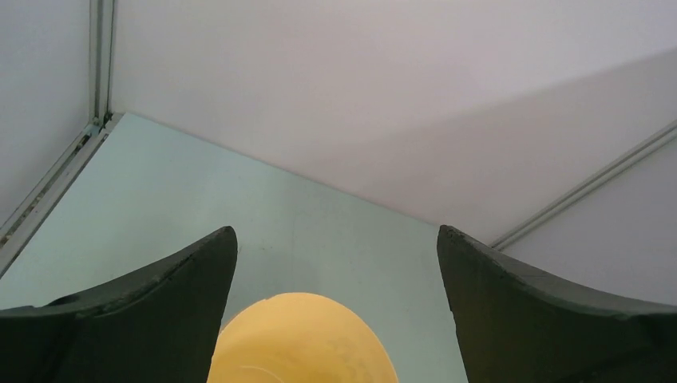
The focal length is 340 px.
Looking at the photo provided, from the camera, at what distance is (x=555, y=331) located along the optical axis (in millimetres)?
68

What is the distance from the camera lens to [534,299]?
75mm

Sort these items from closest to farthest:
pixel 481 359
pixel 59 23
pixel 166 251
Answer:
pixel 481 359 → pixel 59 23 → pixel 166 251

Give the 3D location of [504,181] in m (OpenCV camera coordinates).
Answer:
(0.454, -0.031, 0.945)

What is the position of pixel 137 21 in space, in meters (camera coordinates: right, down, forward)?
(-0.373, -0.317, 0.626)

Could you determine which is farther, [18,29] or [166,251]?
[166,251]

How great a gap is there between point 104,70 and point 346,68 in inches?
19.12

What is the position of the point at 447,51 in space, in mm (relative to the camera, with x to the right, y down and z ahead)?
(213, -280, 676)

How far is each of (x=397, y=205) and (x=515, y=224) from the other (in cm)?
40.2

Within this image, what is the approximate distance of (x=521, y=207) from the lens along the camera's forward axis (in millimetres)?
1025

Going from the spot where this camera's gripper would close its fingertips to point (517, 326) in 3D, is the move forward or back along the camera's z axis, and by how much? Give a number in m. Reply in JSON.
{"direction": "back", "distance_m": 0.067}

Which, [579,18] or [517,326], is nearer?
[517,326]

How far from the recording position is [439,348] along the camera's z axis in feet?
2.584

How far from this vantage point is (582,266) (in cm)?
91.2

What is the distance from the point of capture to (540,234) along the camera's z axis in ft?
3.453

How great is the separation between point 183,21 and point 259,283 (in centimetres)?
51.4

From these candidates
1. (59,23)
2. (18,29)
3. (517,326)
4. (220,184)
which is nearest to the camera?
(517,326)

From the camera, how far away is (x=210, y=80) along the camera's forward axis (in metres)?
0.713

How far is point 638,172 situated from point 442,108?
1.825 feet

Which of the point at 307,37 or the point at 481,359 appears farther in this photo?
the point at 307,37

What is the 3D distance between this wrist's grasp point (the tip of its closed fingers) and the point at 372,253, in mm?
741

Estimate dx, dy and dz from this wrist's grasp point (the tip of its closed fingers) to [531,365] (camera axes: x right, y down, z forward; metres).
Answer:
(0.045, 0.022, -0.072)

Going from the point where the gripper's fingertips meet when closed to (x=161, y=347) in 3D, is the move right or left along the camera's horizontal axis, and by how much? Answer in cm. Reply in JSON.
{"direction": "left", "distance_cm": 4.4}

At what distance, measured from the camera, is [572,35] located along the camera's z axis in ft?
2.154

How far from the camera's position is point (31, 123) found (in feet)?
1.740

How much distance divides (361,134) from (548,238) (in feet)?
2.197

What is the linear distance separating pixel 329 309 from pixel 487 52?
1.910 feet
